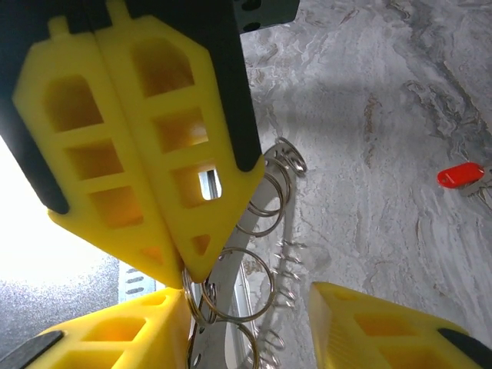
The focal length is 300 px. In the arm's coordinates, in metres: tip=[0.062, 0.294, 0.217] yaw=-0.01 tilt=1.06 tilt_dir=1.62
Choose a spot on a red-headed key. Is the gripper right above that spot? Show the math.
Red-headed key: at (461, 175)
Going straight down, the gripper lands at: (278, 359)
Error right in the image ≈ 0.208 m
Error up in the image ≈ 0.162 m
Image right, in the arm's axes = (cos(yaw), sin(yaw)) = (cos(-0.01), sin(-0.01)) = (1.000, -0.010)
Image up, in the arm's axes = (-sin(yaw), cos(yaw)) = (0.010, 1.000)
Move = error right × image right + error up × image up = 0.208 × (1.000, -0.010) + 0.162 × (0.010, 1.000) = (0.210, 0.160) m
Target = tip + move = (0.062, 0.294) + (0.210, 0.160) = (0.272, 0.454) m
Distance to move = √(0.210² + 0.160²) = 0.264 m
Lined up (within 0.02 m)? 0.264 ≥ 0.02, so no
